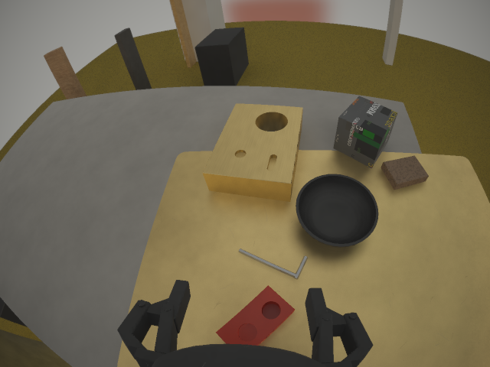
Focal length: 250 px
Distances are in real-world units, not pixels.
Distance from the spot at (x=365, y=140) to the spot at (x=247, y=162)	6.3 inches
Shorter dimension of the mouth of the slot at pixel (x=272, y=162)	0.3 inches
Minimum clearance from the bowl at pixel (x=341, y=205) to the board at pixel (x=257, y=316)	2.6 inches
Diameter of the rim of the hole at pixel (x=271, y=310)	0.7 inches
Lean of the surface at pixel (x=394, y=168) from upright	90 deg
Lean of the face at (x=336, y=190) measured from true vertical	47 deg
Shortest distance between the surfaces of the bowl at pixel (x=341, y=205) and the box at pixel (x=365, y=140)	2.2 inches
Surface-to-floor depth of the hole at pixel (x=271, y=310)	0.5 inches
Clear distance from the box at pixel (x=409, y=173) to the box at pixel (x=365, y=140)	0.4 inches
